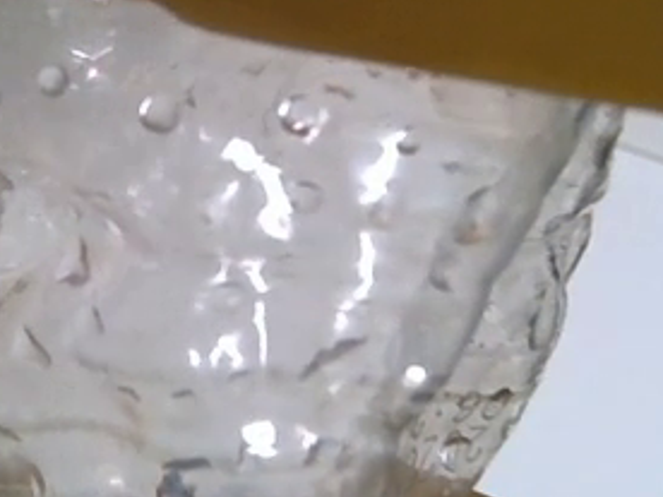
1. What depth would a depth sensor at the camera report for the blue-labelled bottle near x=169, y=296 (inches)? Just the number.
2.1
2. Which one is more distant from the lens: the spot at pixel x=568, y=478 or the spot at pixel x=195, y=334?
spot at pixel x=568, y=478
3. How far does the spot at pixel x=431, y=454 lie from the point of view of this shot (inches)? Just the number.
2.5
4. What is the distance between the camera and the spot at pixel x=46, y=267 (inches)? Just the number.
2.1
5. What is the depth value of the spot at pixel x=106, y=349 (inches)? Just the number.
2.1
